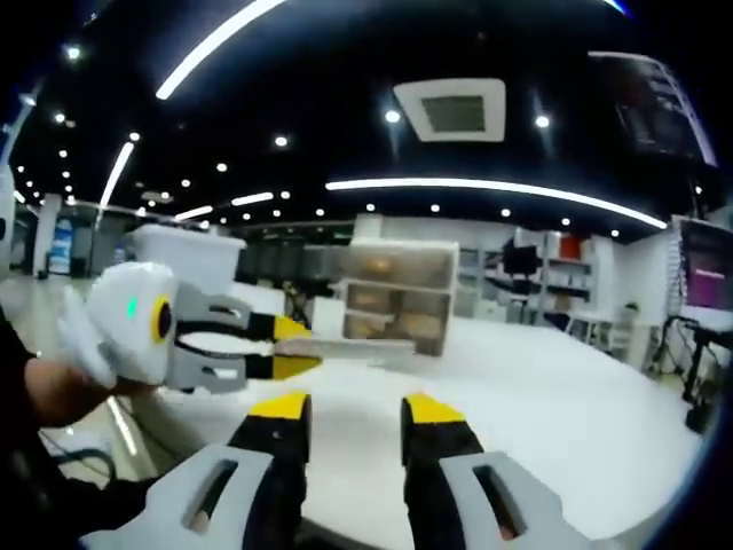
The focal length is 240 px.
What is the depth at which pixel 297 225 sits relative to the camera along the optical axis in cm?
565.3

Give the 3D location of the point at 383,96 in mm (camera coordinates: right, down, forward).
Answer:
(249, -2013, 2052)

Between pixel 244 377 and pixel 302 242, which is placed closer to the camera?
pixel 244 377

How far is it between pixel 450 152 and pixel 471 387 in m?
3.50

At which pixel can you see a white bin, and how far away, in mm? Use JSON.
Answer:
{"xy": [189, 254], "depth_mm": 641}

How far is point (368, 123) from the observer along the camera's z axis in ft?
8.46

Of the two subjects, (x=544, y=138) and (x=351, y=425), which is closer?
(x=351, y=425)

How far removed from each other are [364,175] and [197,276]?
13.098 ft

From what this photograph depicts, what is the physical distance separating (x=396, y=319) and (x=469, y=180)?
12.068 feet

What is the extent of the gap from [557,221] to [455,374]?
569.7 cm

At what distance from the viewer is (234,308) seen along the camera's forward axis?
0.17 m

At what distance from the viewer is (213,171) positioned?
395.6cm

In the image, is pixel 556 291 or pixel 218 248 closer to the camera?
pixel 218 248

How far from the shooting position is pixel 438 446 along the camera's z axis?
0.06m

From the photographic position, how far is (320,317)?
0.81m

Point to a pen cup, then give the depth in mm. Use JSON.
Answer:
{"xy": [300, 300], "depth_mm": 572}

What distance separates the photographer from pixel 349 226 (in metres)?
5.87

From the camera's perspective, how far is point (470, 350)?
54.3 cm

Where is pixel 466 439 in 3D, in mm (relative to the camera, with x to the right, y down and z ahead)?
(36, 53, 64)
